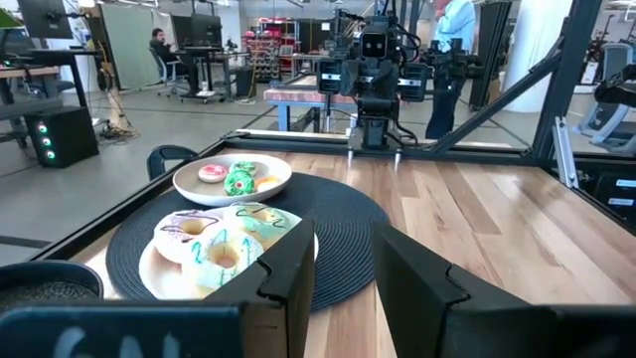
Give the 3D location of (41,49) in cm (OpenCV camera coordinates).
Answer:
(-303.3, -145.0, 346.5)

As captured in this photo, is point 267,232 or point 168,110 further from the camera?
point 168,110

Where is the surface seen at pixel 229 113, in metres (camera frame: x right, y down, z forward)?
(-1.389, -1.047, 4.902)

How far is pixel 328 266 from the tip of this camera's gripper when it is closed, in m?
0.274

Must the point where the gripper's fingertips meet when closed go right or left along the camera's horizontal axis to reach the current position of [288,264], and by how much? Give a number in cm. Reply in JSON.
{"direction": "left", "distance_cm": 1.7}

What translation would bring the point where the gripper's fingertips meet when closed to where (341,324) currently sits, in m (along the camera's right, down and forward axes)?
(0.010, 0.112, 0.187)

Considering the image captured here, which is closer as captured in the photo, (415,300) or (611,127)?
(415,300)

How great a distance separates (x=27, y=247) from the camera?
1.947 m

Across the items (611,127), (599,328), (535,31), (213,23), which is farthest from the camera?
(213,23)

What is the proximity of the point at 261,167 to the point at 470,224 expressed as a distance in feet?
1.231

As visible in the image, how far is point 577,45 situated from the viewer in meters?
0.600

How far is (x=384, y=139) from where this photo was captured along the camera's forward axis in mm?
738

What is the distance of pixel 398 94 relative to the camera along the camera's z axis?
1.880 ft

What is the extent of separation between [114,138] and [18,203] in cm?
173.3

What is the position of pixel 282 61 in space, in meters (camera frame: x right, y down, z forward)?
(-0.566, -1.835, 4.859)

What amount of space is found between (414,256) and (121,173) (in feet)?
11.573

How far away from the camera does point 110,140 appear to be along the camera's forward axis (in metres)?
3.996

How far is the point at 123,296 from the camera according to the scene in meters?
0.323

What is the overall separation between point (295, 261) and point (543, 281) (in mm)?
387

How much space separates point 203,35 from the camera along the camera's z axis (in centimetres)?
479.0

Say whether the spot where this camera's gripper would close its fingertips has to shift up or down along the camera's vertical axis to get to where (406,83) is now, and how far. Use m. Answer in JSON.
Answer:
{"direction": "up", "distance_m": 0.190}

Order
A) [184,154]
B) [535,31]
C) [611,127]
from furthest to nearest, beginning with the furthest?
1. [535,31]
2. [611,127]
3. [184,154]

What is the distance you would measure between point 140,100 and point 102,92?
2.014 feet

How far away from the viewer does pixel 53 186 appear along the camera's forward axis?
275.7 centimetres

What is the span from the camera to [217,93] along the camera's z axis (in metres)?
5.269

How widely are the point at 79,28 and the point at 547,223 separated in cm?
549.6

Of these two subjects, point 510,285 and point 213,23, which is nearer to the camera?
point 510,285
